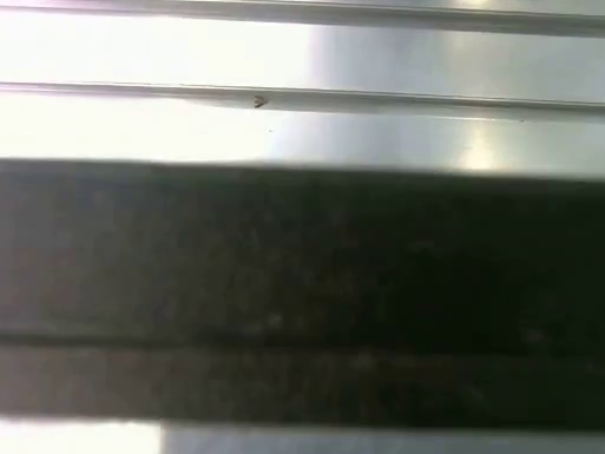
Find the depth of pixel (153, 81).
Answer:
204 mm
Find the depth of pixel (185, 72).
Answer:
205 mm
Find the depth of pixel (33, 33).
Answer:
205 mm
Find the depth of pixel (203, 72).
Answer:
205 mm
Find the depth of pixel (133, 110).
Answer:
205 mm
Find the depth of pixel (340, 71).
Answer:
206 mm
